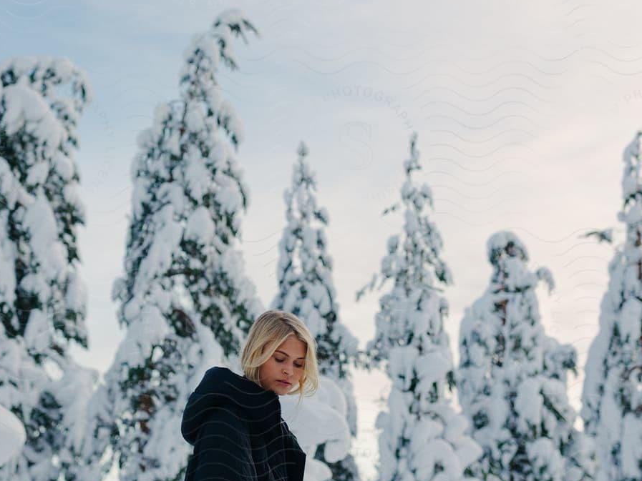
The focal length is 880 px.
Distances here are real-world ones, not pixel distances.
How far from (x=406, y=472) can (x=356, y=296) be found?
9.39 metres

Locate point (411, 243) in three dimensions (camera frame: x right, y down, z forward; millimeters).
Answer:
(2047, 60, 20160)

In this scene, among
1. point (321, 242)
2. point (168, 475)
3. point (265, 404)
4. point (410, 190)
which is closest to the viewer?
point (265, 404)

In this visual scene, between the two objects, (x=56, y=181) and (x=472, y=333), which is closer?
(x=56, y=181)

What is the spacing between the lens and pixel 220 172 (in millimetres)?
14855

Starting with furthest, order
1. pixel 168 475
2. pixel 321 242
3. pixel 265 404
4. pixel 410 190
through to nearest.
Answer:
pixel 321 242 > pixel 410 190 > pixel 168 475 > pixel 265 404

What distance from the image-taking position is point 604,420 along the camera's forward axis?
57.9 feet

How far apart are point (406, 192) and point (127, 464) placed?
986 cm

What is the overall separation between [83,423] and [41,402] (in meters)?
1.04

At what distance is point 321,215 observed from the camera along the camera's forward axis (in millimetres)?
25367

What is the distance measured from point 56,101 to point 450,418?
9.27 m

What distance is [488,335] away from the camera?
22.4 m

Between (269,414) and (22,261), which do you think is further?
(22,261)

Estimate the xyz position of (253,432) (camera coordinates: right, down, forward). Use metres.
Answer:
(-0.24, 0.68, 3.09)

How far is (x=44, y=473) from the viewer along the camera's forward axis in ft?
54.0

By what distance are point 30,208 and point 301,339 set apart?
12.3 metres

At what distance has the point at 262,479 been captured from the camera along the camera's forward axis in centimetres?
309

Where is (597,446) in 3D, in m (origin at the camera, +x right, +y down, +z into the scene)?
(5.55, 4.14, 17.97)

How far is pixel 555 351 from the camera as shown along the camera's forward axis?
25269 mm

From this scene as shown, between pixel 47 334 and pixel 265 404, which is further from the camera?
pixel 47 334

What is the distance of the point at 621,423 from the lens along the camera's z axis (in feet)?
56.6

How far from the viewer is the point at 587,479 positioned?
73.3 ft

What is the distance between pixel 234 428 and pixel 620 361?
1592 cm
